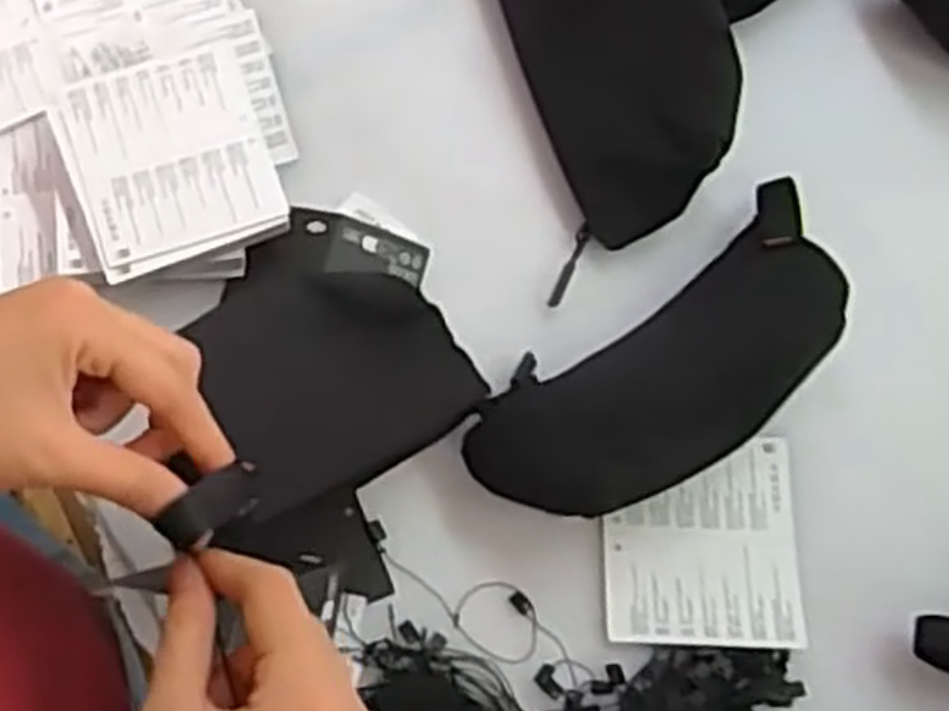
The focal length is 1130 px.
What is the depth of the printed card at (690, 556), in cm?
53.2
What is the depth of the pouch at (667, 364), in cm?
52.6
